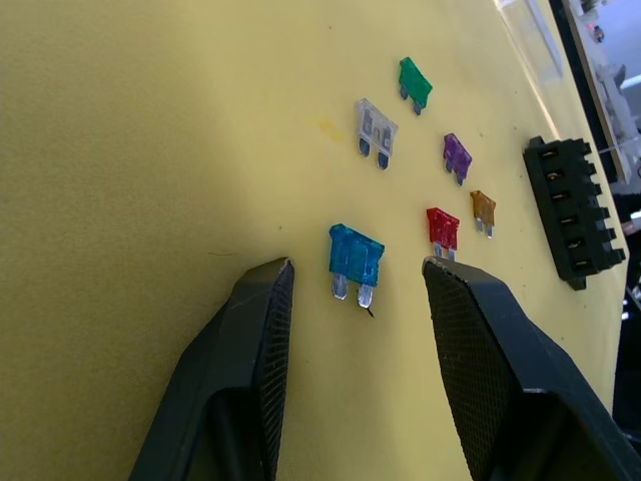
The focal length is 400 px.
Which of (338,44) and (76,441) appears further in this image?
(338,44)

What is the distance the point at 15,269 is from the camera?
0.064 m

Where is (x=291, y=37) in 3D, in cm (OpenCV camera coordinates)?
(-0.8, -6.1, 12.0)

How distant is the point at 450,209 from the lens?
17.2cm

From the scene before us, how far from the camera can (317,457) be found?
3.50 inches

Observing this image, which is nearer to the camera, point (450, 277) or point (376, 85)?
point (450, 277)

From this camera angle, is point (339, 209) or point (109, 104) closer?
point (109, 104)

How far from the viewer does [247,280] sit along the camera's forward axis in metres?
0.083

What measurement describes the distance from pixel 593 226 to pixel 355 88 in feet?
0.711

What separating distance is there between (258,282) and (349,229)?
0.040 meters

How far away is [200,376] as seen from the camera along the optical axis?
62 millimetres

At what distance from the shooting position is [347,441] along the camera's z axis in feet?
0.316

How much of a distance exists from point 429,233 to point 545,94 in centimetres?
33.3

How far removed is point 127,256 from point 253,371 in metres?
0.034

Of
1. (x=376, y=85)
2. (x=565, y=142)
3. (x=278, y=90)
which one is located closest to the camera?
(x=278, y=90)

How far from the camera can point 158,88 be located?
86 millimetres

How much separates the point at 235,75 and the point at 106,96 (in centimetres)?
3.4

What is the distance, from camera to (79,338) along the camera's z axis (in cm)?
6.6

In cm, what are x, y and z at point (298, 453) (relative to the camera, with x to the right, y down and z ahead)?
(-0.4, 4.7, 8.6)

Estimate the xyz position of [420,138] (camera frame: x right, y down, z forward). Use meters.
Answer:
(0.044, -0.043, 0.169)

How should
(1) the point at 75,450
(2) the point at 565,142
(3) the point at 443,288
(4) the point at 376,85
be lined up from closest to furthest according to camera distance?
(1) the point at 75,450
(3) the point at 443,288
(4) the point at 376,85
(2) the point at 565,142

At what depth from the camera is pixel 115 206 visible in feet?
0.244
